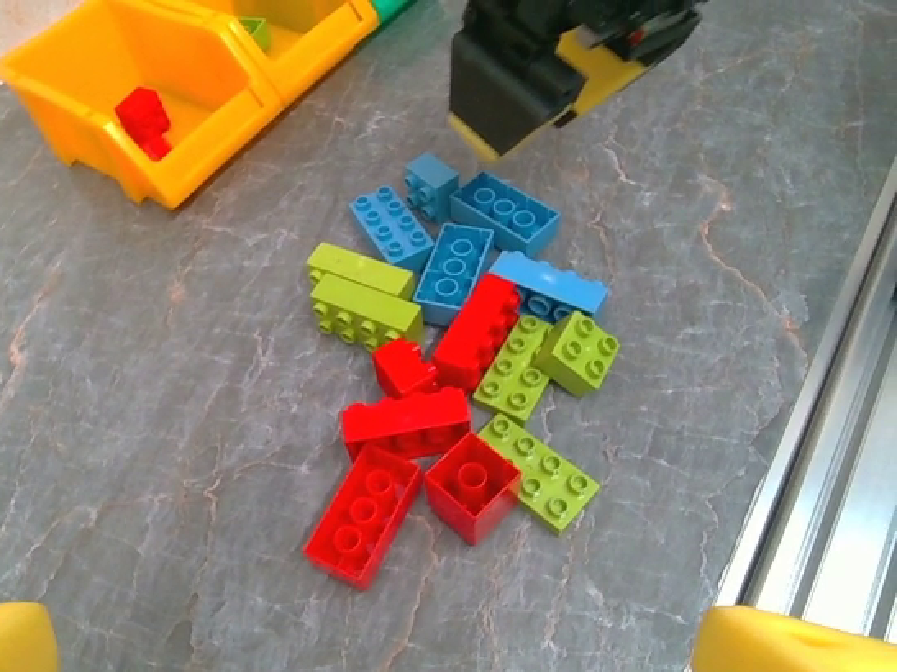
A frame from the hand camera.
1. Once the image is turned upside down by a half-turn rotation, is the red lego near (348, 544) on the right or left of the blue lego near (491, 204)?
right
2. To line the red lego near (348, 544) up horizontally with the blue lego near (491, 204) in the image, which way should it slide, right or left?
right
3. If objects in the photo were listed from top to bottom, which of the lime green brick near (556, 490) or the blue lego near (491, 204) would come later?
the lime green brick
